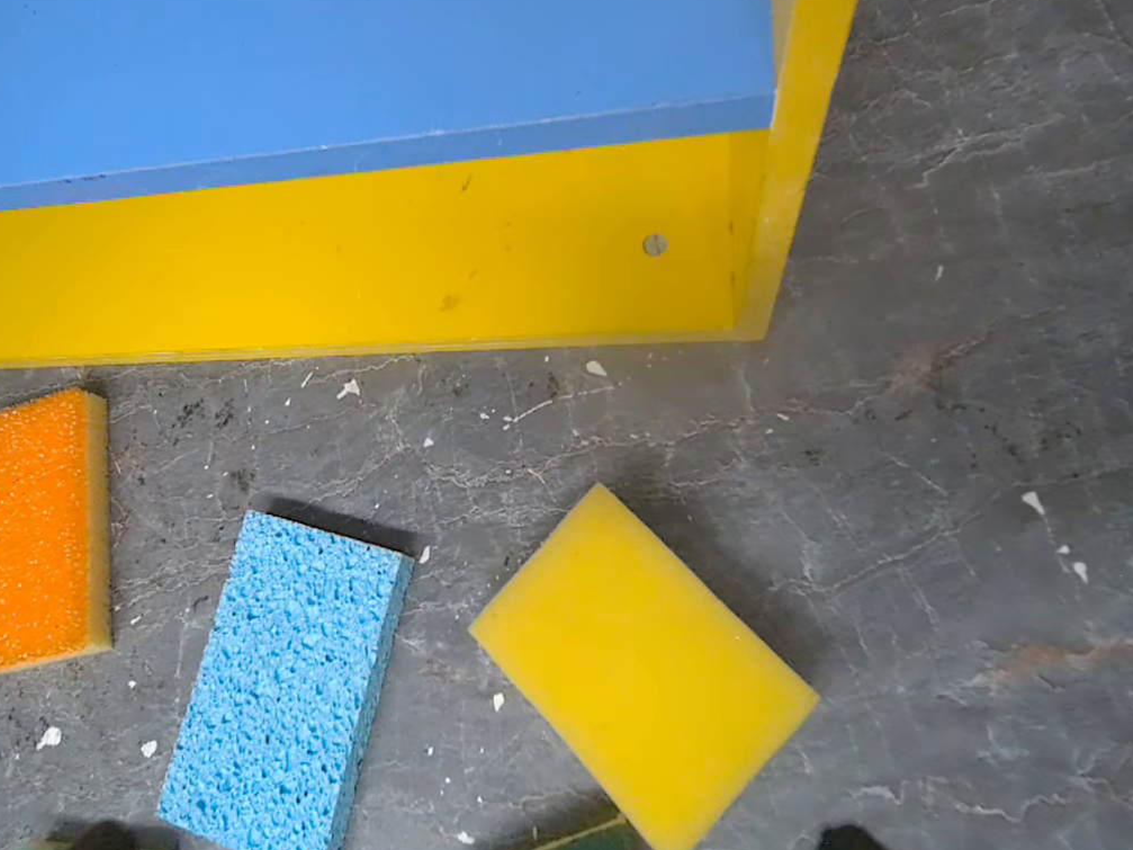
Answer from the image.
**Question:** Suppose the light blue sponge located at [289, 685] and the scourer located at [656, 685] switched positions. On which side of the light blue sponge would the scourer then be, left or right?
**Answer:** left

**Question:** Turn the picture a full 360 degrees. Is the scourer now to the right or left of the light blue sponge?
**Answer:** right

